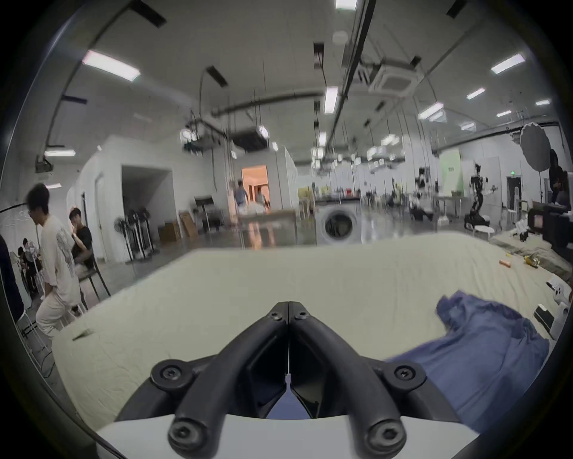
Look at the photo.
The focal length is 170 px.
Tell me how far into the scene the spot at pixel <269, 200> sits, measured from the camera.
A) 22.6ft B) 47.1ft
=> A)
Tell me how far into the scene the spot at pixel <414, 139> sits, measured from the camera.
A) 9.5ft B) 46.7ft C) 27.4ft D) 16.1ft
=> D)
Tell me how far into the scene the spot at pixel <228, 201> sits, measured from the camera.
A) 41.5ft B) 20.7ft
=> B)
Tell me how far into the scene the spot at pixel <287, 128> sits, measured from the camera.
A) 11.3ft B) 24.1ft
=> B)
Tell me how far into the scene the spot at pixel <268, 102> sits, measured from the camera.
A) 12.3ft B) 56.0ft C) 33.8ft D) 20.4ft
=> A)
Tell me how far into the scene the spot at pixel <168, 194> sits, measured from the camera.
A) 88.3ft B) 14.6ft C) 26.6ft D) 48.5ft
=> B)
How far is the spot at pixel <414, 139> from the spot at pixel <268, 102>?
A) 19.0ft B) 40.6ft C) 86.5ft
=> A)
